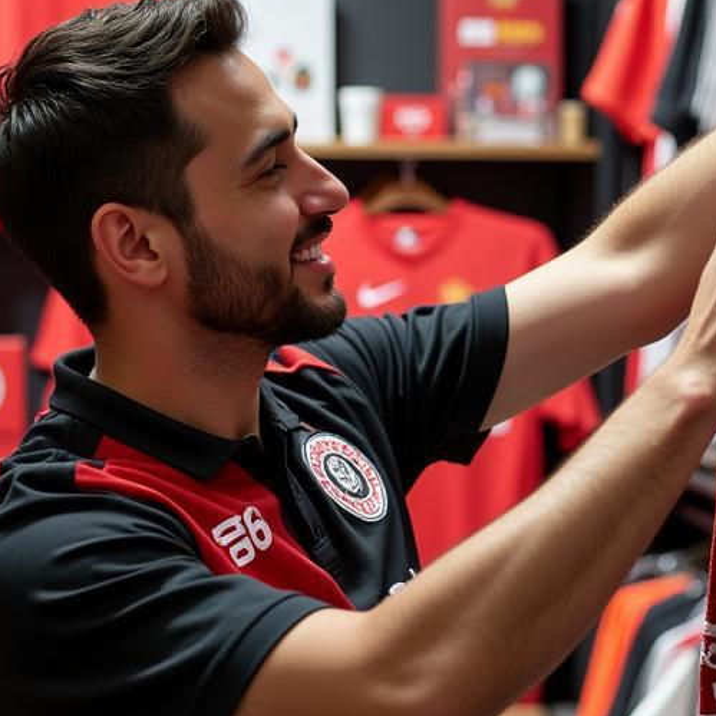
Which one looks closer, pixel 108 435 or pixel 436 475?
pixel 108 435

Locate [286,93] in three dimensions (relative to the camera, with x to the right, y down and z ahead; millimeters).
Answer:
(-161, -598, 3693)

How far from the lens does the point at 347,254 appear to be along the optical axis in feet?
11.9

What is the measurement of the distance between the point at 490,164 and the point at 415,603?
9.22 ft

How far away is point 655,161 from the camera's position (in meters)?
3.30

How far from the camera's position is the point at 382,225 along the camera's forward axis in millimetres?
3649

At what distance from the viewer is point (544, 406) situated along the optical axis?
3602 mm

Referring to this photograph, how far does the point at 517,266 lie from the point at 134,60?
2.24 meters

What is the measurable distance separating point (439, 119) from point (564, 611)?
2.61 meters

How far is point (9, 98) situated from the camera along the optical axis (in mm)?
1602

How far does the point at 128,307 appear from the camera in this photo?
5.11ft

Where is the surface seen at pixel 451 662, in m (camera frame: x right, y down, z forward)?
(0.07, 0.23, 1.21)

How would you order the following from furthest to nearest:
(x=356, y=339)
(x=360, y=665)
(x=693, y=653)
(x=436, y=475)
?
(x=436, y=475) → (x=693, y=653) → (x=356, y=339) → (x=360, y=665)

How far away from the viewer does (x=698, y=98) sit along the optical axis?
306 centimetres

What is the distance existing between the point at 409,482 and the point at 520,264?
188 centimetres

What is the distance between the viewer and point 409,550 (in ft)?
5.61

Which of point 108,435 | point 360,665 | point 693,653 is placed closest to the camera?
point 360,665

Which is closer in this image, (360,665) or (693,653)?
(360,665)

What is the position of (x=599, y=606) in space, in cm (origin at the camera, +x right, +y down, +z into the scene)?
(18, 19, 123)

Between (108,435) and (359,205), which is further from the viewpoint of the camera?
(359,205)

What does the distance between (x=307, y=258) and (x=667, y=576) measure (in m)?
1.97

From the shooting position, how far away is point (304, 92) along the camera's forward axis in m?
3.69

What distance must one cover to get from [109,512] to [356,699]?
0.96 feet
